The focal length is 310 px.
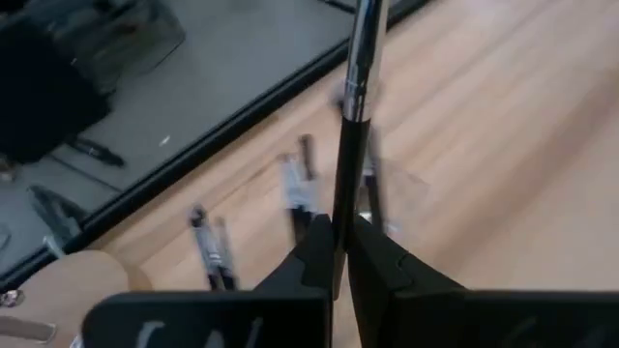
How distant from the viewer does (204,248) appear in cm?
18.0

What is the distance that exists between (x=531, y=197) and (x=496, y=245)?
0.06 m

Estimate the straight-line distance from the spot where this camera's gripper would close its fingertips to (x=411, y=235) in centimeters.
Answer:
17.5

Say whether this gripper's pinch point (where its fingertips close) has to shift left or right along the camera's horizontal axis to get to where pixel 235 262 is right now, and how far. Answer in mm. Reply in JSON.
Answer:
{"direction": "left", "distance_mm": 80}

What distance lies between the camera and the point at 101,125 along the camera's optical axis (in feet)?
6.47

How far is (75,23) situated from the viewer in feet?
7.44

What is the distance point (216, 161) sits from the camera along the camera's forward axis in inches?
14.30

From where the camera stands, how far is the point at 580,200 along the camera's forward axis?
9.91 inches

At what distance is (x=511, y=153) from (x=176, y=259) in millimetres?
332

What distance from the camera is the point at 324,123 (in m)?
0.36

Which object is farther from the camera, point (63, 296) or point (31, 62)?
point (31, 62)

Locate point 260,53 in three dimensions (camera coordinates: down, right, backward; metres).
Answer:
(-0.808, -0.337, -2.051)

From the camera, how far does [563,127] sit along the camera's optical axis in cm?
29.4

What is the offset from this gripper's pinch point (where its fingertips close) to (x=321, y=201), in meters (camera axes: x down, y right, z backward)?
(0.005, -0.001, -0.193)

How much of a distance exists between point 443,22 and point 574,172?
0.27m

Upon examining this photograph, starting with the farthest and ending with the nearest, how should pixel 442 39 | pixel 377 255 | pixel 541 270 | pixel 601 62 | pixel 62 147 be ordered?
pixel 62 147
pixel 442 39
pixel 601 62
pixel 541 270
pixel 377 255

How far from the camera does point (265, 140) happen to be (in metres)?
0.37

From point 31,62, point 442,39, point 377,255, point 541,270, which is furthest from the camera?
point 31,62

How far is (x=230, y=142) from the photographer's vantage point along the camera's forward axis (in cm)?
37.5

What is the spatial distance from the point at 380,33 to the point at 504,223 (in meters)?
0.24

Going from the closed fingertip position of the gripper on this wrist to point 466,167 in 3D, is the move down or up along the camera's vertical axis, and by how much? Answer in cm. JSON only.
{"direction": "up", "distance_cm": 2.8}

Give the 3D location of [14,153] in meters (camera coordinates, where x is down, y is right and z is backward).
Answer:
(-0.137, -1.725, -1.803)

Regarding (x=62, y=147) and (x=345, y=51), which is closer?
(x=345, y=51)

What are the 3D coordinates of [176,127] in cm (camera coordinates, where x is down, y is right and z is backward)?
(-28.9, -78.7, -181.4)

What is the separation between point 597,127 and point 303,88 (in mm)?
306

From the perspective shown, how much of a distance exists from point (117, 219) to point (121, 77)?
7.722ft
